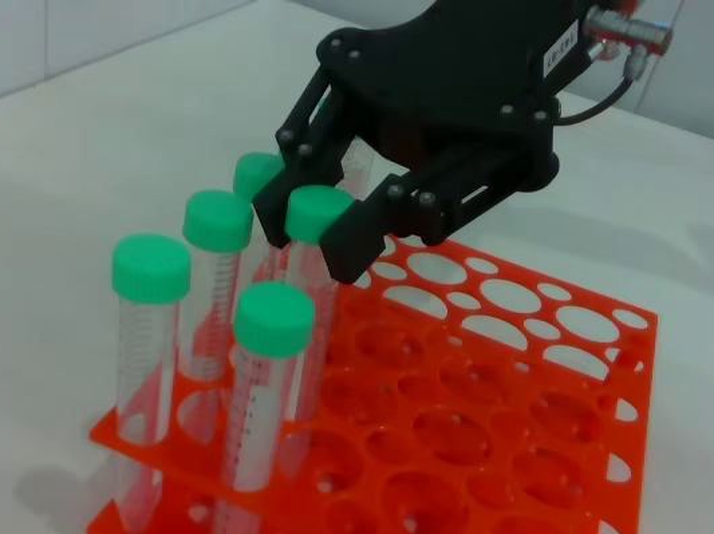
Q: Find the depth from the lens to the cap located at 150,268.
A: 0.214 m.
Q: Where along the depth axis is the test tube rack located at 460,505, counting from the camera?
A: 0.261 m.
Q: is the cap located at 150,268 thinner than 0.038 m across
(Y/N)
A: Y.
